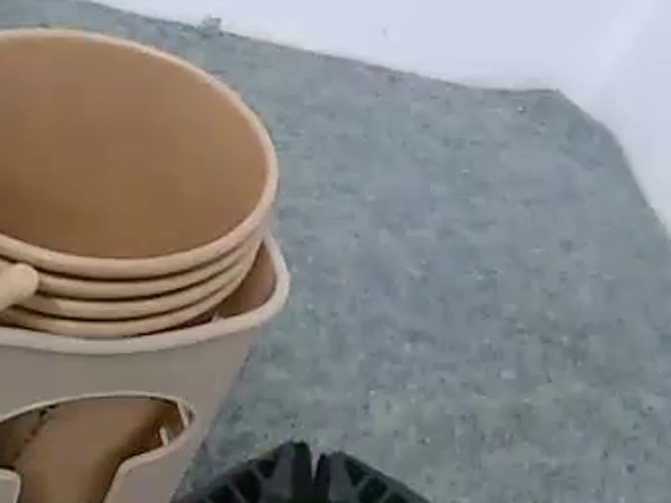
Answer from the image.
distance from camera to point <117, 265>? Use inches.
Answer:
6.5
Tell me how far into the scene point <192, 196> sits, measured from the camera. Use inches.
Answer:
8.7
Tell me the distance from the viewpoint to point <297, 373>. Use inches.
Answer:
15.4
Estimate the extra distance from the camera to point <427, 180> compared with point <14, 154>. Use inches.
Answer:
12.7
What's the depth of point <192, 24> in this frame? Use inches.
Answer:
23.3
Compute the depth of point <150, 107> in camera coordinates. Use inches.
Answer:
8.6
